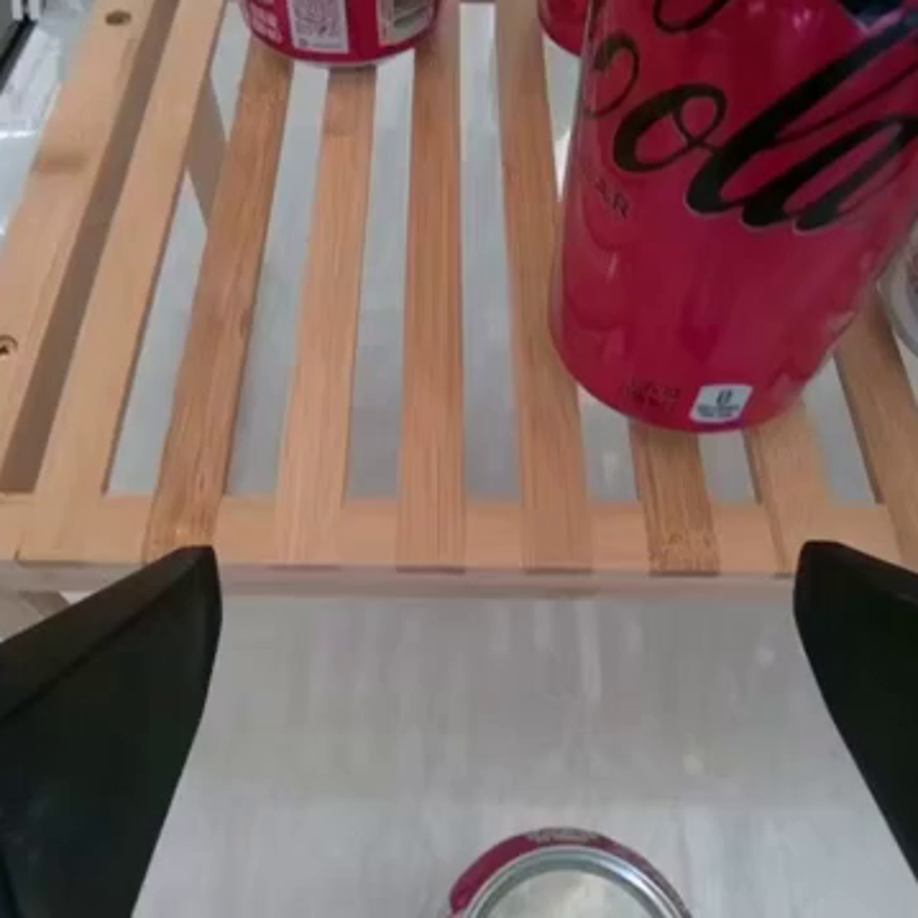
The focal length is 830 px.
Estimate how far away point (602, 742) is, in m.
0.318
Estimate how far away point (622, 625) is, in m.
0.343
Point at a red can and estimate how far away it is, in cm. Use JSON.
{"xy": [776, 108], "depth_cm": 11.5}
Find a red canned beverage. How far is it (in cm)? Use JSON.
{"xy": [315, 37], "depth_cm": 24.4}
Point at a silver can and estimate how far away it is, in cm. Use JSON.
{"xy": [558, 870], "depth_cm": 18.8}
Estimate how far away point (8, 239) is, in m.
0.222
